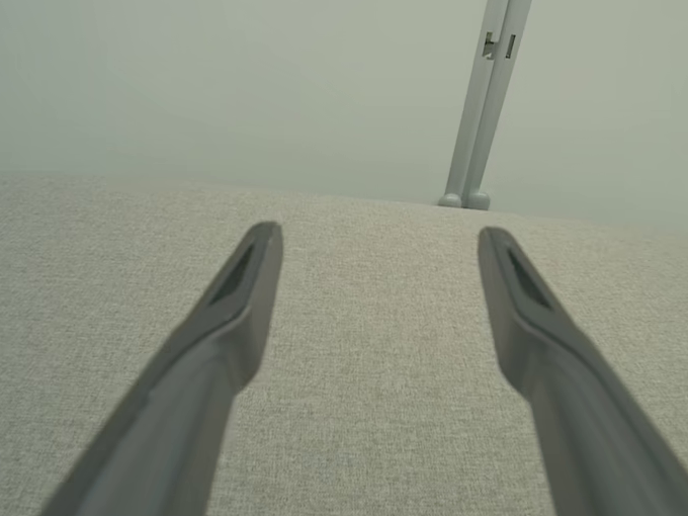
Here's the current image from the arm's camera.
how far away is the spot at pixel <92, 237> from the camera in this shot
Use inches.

Depth: 14.1 in.

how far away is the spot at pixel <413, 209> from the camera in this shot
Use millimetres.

Looks like 468 mm.

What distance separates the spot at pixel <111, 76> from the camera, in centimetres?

Around 67.0 cm.

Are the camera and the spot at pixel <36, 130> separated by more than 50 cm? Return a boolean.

true

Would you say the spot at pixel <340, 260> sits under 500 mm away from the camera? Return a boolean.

true

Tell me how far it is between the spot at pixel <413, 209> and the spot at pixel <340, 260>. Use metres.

Around 0.133 m, point to point.

